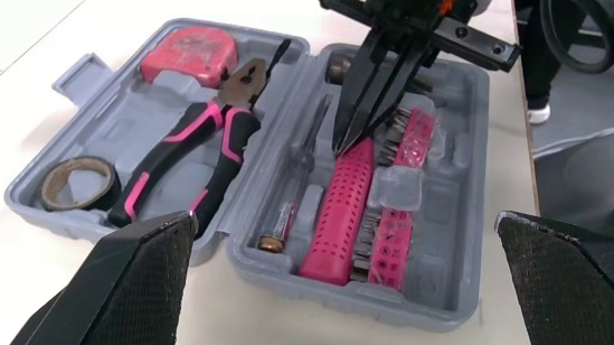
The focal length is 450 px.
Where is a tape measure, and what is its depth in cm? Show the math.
Location: (186, 53)
Edges: (152, 50), (236, 60)
Size in pixels = sqrt((236 - 152)**2 + (60 - 50)**2) = 85 px
Actual size ~ 6.1 cm
Distance from the camera = focal length * actual size / size in pixels = 450 * 6.1 / 85 = 32.3 cm
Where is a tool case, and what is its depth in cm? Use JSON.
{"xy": [92, 137], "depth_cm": 27.7}
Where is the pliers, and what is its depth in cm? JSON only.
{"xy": [172, 149], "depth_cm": 26.3}
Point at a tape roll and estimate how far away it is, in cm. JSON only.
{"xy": [72, 182], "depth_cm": 25.3}
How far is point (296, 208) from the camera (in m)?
0.244
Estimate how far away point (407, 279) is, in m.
0.220
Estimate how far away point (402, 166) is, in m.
0.253
